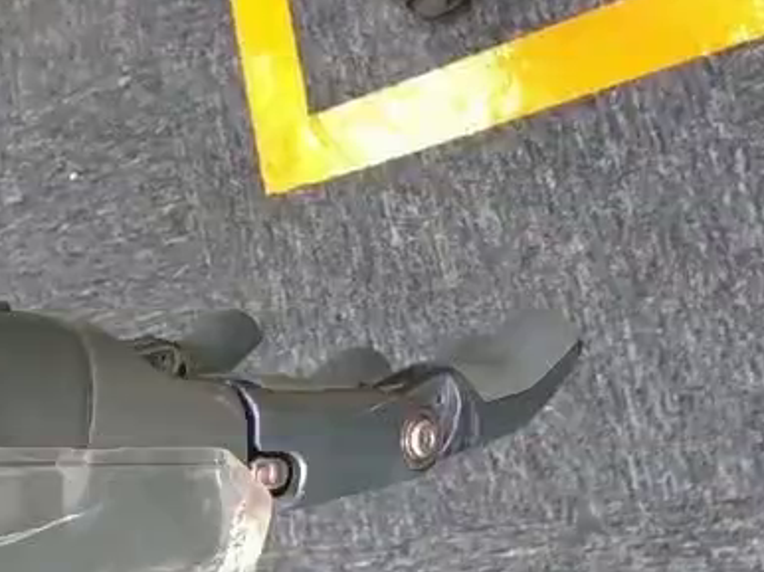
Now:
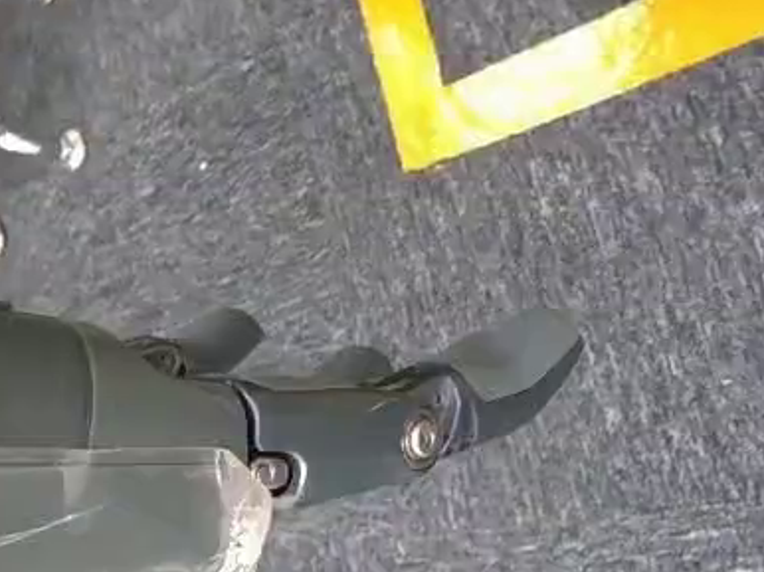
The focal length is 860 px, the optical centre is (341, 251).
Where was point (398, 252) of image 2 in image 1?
[257, 272]
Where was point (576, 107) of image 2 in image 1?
[428, 145]
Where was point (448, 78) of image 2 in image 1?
[313, 108]
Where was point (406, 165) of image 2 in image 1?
[269, 188]
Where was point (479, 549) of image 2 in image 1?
[317, 565]
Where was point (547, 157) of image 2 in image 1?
[399, 189]
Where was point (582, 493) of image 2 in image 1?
[414, 511]
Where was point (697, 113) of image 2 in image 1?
[535, 158]
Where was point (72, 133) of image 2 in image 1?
out of view
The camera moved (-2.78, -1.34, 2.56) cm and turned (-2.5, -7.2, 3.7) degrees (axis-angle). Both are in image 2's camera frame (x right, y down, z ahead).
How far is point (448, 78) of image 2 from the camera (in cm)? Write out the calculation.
Same point in image 1: (313, 108)
Lens distortion: small
Corrected for the turn = (313, 108) rotated by (2.5, 7.2, -3.7) degrees = (411, 67)
Shift in x = 411 - 448 = -37 px
Pixels from centre = 411 - 341 = 70 px
Depth = (focal length * move right - pixels from centre * move ahead) / shift = (860 * (-2.78) - 70 * 2.56) / (-37) = (-2390.8 - 179.2) / (-37) = -2570 / (-37) = 69.5 cm
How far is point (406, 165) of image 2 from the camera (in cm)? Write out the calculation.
Same point in image 1: (269, 188)
Lens distortion: small
Corrected for the turn = (269, 188) rotated by (2.5, 7.2, -3.7) degrees = (372, 152)
Shift in x = 372 - 406 = -34 px
Pixels from centre = 372 - 341 = 31 px
Depth = (focal length * move right - pixels from centre * move ahead) / shift = (860 * (-2.78) - 31 * 2.56) / (-34) = (-2390.8 - 79.36) / (-34) = -2470.16 / (-34) = 72.7 cm
